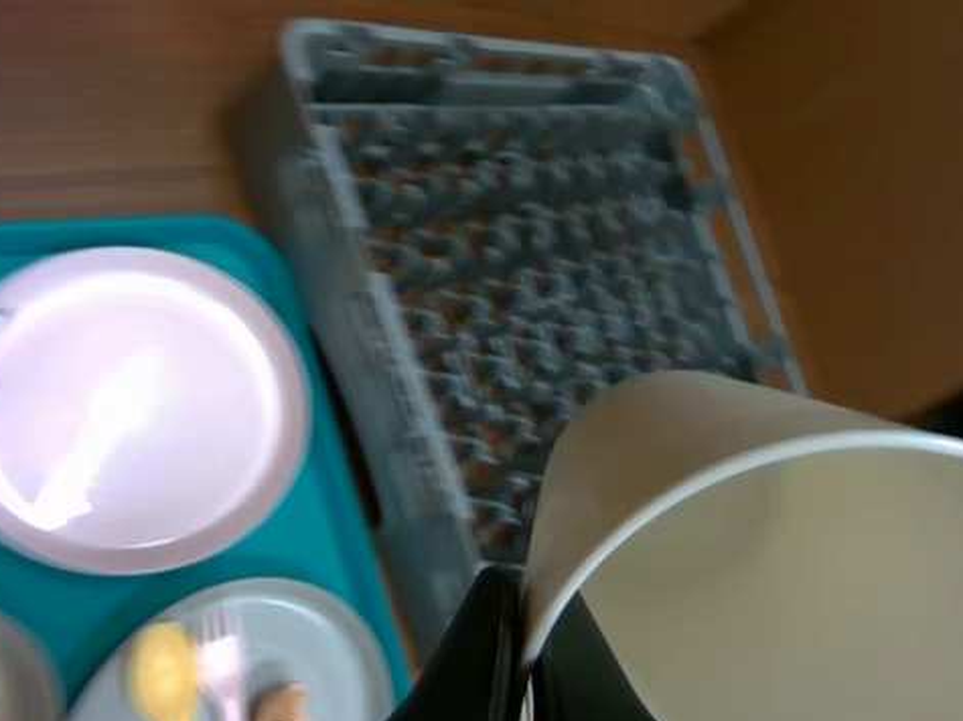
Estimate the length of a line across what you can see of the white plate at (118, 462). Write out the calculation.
True size ~ 18.7 cm
Edge pixels: (47, 562), (203, 265)
Size in the image = sqrt((203 - 47)**2 + (562 - 265)**2) = 335 px
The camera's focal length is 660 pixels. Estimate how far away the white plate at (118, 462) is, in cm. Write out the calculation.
Distance from the camera = focal length * true size / size in the image = 660 * 18.7 / 335 = 36.8 cm
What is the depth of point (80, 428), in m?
0.360
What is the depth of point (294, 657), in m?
0.409
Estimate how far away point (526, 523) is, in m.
0.545
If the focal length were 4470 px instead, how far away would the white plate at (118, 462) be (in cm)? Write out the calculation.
Distance from the camera = focal length * true size / size in the image = 4470 * 18.7 / 335 = 249.5 cm
